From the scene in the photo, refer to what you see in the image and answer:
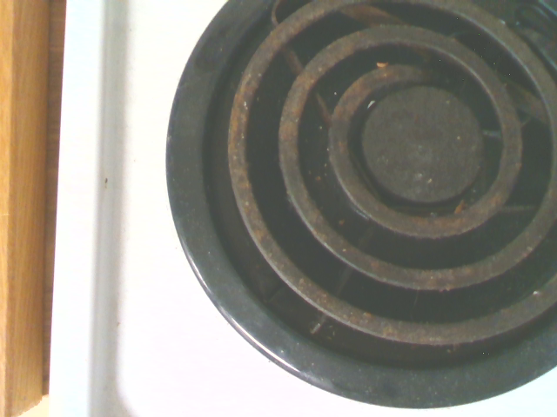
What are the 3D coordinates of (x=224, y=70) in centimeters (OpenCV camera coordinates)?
(-1.8, -4.3, 17.2)

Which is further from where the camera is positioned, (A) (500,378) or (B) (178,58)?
(B) (178,58)

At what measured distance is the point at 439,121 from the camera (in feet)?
0.57

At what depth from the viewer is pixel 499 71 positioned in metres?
0.17

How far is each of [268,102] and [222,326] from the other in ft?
0.28

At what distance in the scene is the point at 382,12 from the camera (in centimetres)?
17.3

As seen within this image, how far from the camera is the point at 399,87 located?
0.573 ft

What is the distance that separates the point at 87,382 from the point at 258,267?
0.284 ft

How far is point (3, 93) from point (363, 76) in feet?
0.42

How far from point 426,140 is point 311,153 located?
3.8 cm

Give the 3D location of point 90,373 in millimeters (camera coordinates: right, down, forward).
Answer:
(-71, 64, 201)

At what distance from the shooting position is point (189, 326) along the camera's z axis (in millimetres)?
201

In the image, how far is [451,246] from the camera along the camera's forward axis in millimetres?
170

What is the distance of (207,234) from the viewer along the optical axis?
168 millimetres

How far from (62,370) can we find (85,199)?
65mm

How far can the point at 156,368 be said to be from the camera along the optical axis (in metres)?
0.20

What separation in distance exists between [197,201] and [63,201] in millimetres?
65

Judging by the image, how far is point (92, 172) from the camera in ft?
0.67

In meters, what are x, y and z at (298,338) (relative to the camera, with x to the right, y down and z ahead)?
(0.006, 0.041, 0.162)
